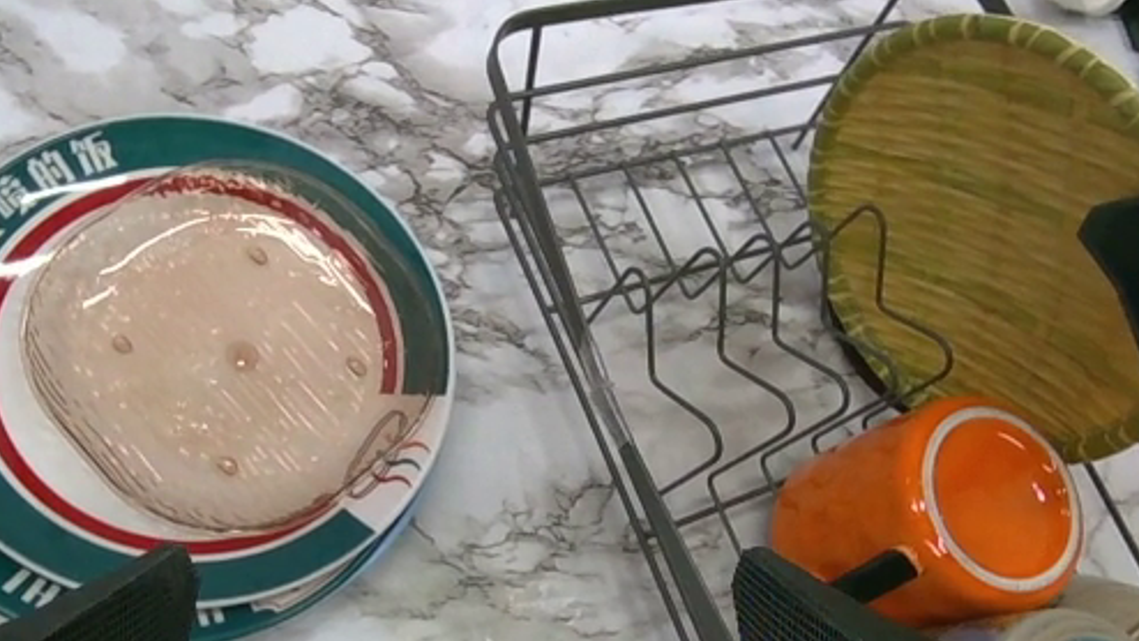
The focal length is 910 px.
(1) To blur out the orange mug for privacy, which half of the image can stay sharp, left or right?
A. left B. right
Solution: A. left
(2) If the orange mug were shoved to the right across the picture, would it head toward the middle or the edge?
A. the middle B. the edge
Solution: B. the edge
